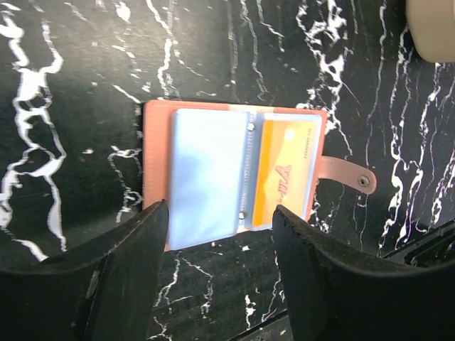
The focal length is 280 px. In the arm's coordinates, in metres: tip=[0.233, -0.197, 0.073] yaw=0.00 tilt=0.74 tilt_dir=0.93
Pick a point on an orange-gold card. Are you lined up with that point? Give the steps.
Orange-gold card: pixel (288, 145)
Going straight down, the gripper lands at: (190, 185)
Offset right in the picture ≈ 0.084 m
Offset up in the picture ≈ 0.018 m
Picture right, in the arm's axes = (cos(yaw), sin(yaw)) = (cos(0.00), sin(0.00)) = (1.000, 0.000)
Picture up, in the arm's axes = (-sin(yaw), cos(yaw)) = (0.000, 1.000)
Move = offset right * picture right + offset up * picture up = 0.084 * (1.000, 0.000) + 0.018 * (0.000, 1.000) = (0.084, 0.018) m
Goal = tip + move = (0.233, -0.197) + (0.084, 0.018) = (0.317, -0.179) m
Distance to move = sqrt(0.084^2 + 0.018^2) = 0.086 m
Lined up (within 0.02 m)? 0.086 >= 0.02, so no
